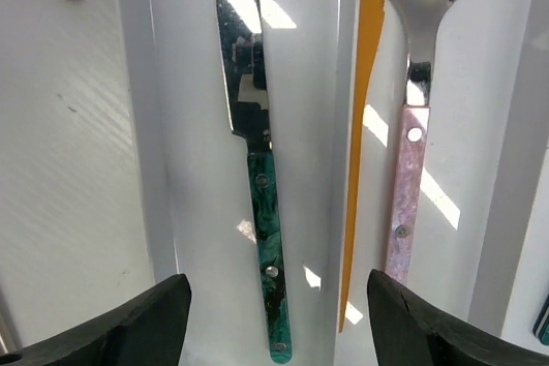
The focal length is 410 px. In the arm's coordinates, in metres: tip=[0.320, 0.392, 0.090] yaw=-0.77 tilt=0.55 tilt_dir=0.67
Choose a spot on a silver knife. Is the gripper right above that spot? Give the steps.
Silver knife: pixel (239, 4)
Going straight down, the gripper lands at: (273, 236)
Offset right in the image: about -0.011 m
Offset up in the image: about 0.098 m
Image right, in the arm's axes = (cos(yaw), sin(yaw)) = (cos(-0.77), sin(-0.77)) = (0.718, -0.696)
Image up, in the arm's axes = (-sin(yaw), cos(yaw)) = (0.696, 0.718)
Move = offset right * image right + offset up * image up = -0.011 * (0.718, -0.696) + 0.098 * (0.696, 0.718) = (0.060, 0.078) m
Target = tip + move = (0.320, 0.392) + (0.060, 0.078) = (0.380, 0.470) m
Length of the move = sqrt(0.060^2 + 0.078^2) = 0.098 m
Lined up (within 0.02 m)? 0.098 >= 0.02, so no
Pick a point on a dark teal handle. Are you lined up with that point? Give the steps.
Dark teal handle: pixel (260, 161)
Going straight down, the gripper lands at: (273, 236)
Offset right in the image: about -0.006 m
Offset up in the image: about 0.035 m
Image right, in the arm's axes = (cos(yaw), sin(yaw)) = (cos(-0.77), sin(-0.77)) = (0.718, -0.696)
Image up, in the arm's axes = (-sin(yaw), cos(yaw)) = (0.696, 0.718)
Move = offset right * image right + offset up * image up = -0.006 * (0.718, -0.696) + 0.035 * (0.696, 0.718) = (0.020, 0.029) m
Target = tip + move = (0.320, 0.392) + (0.020, 0.029) = (0.340, 0.421) m
Length of the move = sqrt(0.020^2 + 0.029^2) = 0.035 m
Lined up (within 0.02 m)? 0.035 >= 0.02, so no
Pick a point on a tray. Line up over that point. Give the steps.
Tray: pixel (197, 211)
Going straight down, the gripper lands at: (273, 236)
Offset right in the image: about -0.036 m
Offset up in the image: about 0.011 m
Image right, in the arm's axes = (cos(yaw), sin(yaw)) = (cos(-0.77), sin(-0.77)) = (0.718, -0.696)
Image up, in the arm's axes = (-sin(yaw), cos(yaw)) = (0.696, 0.718)
Move = offset right * image right + offset up * image up = -0.036 * (0.718, -0.696) + 0.011 * (0.696, 0.718) = (-0.018, 0.033) m
Target = tip + move = (0.320, 0.392) + (-0.018, 0.033) = (0.302, 0.425) m
Length of the move = sqrt((-0.018)^2 + 0.033^2) = 0.038 m
Lined up before the move (within 0.02 m)? 0.038 >= 0.02, so no
